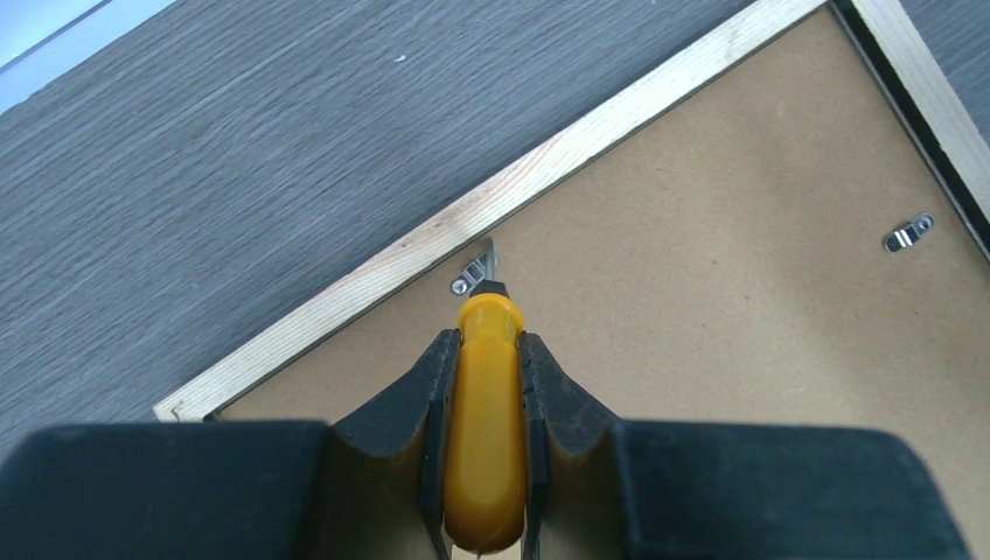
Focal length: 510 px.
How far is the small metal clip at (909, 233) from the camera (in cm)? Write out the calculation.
Actual size ≈ 2.4 cm
Endpoints: (886, 248), (933, 219)
Size in pixels = sqrt((933 - 886)^2 + (248 - 219)^2) = 55 px
Depth = focal length * actual size / size in pixels = 510 * 2.4 / 55 = 22.3 cm
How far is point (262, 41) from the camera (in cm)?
21.3
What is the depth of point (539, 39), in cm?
21.1
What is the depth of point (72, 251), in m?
0.22
